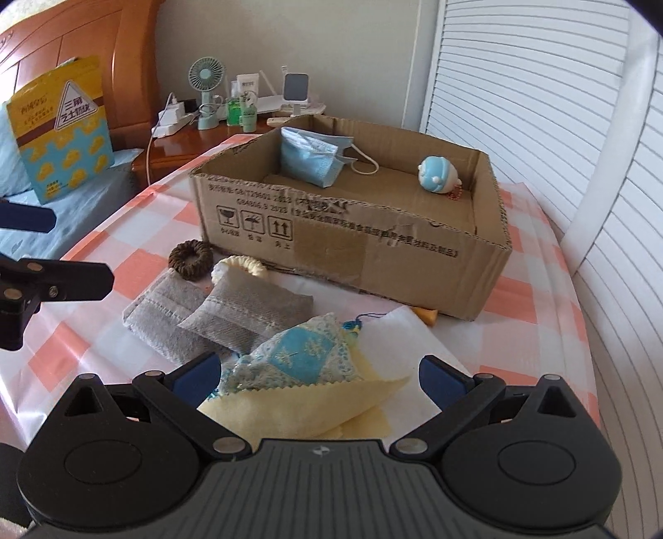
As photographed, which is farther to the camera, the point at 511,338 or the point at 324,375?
the point at 511,338

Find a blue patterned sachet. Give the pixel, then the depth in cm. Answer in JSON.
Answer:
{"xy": [302, 353], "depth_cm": 16.3}

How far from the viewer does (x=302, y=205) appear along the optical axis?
0.211 metres

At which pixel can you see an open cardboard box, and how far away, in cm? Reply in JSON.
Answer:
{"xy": [352, 240], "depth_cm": 21.6}

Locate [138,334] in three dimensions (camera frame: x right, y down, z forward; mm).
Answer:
(-134, 37, 197)

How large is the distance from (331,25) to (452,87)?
0.420 meters

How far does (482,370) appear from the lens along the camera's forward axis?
196 mm

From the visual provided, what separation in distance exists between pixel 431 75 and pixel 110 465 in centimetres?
109.2

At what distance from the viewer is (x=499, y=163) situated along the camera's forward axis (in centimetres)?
53.6

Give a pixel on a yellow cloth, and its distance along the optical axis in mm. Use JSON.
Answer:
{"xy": [314, 406], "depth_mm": 146}

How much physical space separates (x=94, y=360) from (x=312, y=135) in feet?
1.044

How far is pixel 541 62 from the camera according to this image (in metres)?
0.327

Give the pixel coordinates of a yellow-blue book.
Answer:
(62,124)

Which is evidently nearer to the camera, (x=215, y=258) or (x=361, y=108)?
(x=215, y=258)

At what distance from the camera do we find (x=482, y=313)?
234 millimetres

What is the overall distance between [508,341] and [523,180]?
411 millimetres

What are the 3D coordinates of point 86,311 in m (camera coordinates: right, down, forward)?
(-0.212, 0.024, 0.220)

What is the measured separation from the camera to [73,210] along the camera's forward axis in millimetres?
497

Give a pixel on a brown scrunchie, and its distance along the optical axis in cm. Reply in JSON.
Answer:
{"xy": [191, 258], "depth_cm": 26.5}

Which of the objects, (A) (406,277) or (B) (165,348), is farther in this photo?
(A) (406,277)

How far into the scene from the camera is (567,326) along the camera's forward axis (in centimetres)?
22.3

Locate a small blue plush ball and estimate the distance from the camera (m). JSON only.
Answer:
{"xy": [438, 174], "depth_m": 0.330}

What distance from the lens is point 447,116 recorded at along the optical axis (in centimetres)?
73.8
